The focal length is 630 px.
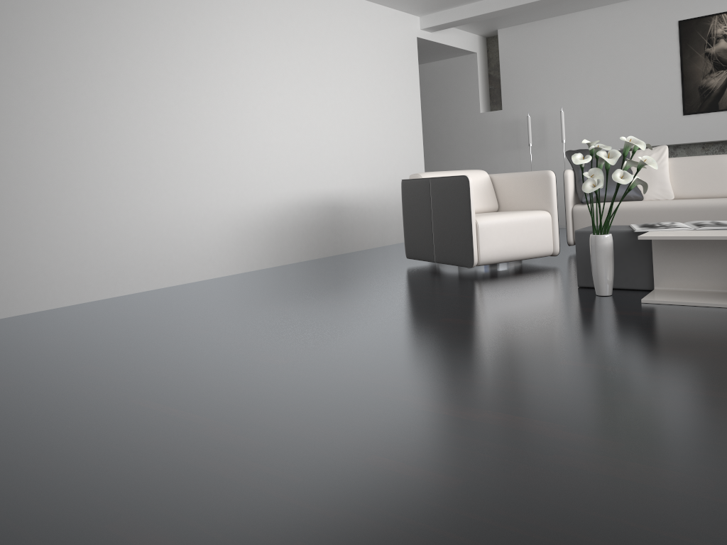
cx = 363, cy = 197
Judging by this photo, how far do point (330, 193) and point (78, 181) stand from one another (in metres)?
2.38

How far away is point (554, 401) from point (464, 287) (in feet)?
6.28

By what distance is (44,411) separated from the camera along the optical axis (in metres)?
1.92

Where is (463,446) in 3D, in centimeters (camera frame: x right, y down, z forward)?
(24, 59, 148)

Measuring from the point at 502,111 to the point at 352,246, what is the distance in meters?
3.10

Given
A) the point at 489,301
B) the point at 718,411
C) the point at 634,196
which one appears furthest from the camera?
the point at 634,196

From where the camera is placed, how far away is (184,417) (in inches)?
70.4

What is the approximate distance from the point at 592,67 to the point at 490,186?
3.17m

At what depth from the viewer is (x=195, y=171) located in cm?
464

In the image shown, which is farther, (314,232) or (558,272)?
(314,232)

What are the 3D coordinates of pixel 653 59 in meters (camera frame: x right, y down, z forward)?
(3.15, -1.50, 6.80)

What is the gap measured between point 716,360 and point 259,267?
366 centimetres

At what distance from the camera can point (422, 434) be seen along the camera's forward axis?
1.56 m

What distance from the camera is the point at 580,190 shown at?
195 inches

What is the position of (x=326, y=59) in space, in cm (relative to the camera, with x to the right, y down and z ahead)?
(-35, -128, 582)

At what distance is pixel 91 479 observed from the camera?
1.43 m

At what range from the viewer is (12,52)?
3.66m

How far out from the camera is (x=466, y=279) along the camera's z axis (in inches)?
155

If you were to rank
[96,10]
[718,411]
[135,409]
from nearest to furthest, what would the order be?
[718,411] < [135,409] < [96,10]

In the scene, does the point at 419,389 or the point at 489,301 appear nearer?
the point at 419,389

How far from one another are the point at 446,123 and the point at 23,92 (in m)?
5.71

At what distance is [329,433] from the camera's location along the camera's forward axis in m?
1.61

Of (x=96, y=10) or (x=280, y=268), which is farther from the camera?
(x=280, y=268)
